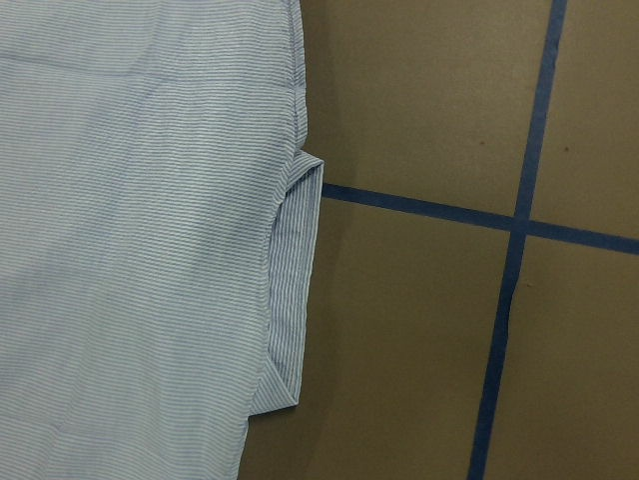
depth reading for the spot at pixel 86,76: 352 mm.
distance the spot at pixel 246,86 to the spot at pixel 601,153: 243 mm.
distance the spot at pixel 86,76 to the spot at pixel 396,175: 248 mm.
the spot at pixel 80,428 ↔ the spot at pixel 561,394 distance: 314 mm.
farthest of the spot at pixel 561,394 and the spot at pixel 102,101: The spot at pixel 102,101.
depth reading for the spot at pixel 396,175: 317 mm.
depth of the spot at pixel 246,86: 320 mm.
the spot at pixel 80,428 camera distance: 309 mm.
